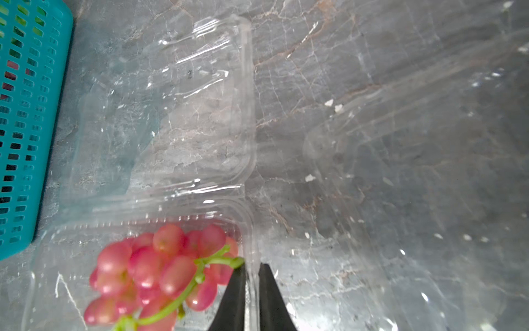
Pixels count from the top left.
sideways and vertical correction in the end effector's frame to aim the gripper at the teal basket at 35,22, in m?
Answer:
Left 0.234 m, up 0.127 m
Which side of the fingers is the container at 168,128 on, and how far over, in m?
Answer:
Left 0.084 m
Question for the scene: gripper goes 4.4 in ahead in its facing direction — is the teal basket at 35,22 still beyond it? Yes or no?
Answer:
Yes
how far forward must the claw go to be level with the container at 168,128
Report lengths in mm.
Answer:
110 mm
